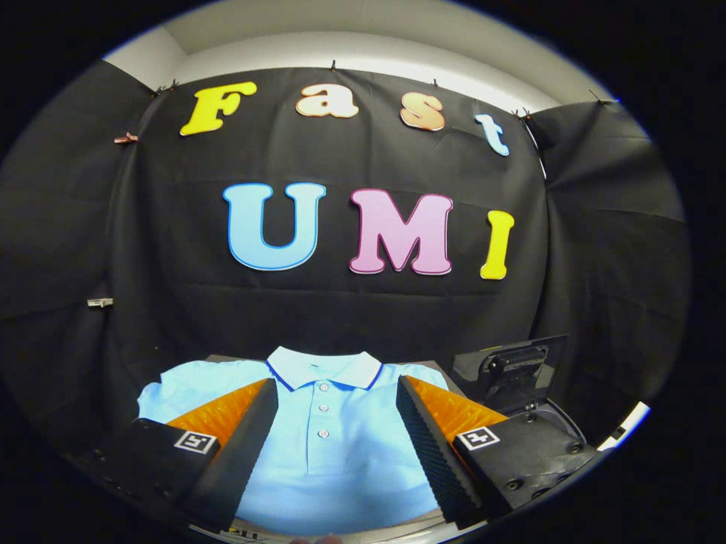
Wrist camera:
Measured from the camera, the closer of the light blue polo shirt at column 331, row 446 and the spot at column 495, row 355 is the light blue polo shirt at column 331, row 446.
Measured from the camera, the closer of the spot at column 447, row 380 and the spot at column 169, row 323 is the spot at column 447, row 380.
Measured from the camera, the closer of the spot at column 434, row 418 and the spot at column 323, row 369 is the spot at column 434, row 418.
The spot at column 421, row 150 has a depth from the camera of 31.2 inches.
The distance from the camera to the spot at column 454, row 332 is 34.1 inches.
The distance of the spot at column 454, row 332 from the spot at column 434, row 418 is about 33.8 inches.
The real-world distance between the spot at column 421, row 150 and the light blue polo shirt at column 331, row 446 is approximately 37.8 inches.
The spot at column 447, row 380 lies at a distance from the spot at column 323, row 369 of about 6.7 inches.
